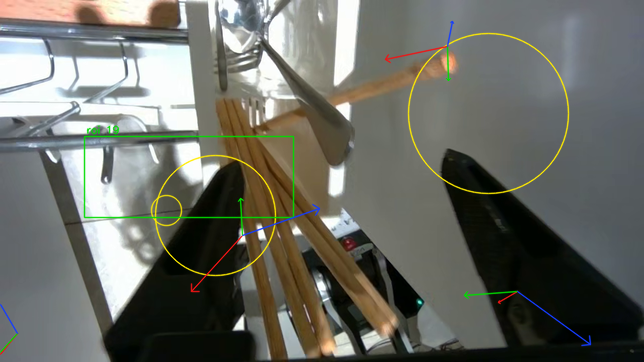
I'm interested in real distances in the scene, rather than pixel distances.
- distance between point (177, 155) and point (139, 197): 12.6 cm
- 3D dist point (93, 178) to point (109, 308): 34.5 cm
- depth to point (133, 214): 73.5 cm
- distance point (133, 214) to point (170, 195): 9.0 cm
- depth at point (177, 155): 72.3 cm
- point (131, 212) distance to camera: 73.1 cm
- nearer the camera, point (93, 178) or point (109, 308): Point (93, 178)
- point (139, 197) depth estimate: 72.4 cm
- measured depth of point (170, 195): 74.4 cm
